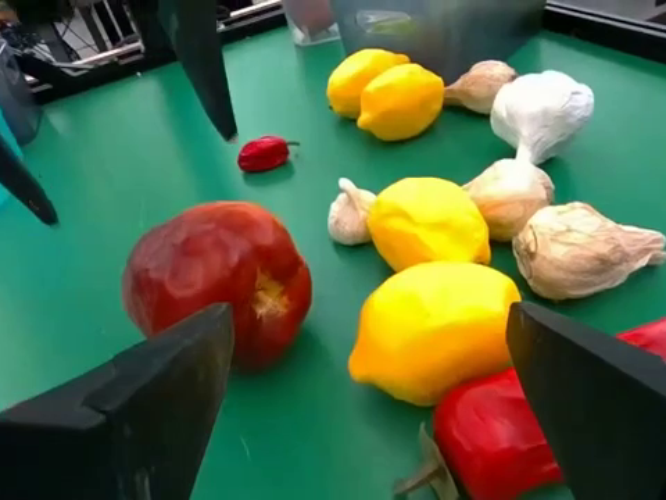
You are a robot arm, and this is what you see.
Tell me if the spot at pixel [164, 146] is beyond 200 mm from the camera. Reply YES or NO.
YES
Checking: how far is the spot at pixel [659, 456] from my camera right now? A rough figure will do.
67 mm
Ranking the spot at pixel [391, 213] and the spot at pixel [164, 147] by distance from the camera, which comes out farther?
The spot at pixel [164, 147]
